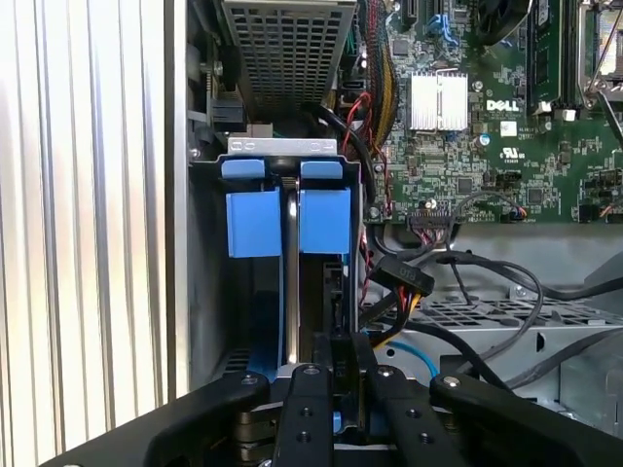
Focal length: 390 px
Depth difference? the spot at <97, 239> vs. the disk seen at <293, 282>. (Unit: meters)

Approx. 0.143 m.

Is the motherboard seen at <506, 117> nearer the camera than the spot at <335, 241> is?

No.

Give me the range from the camera to the spot at <18, 419>. (Unit: meters)

Approx. 0.307 m.

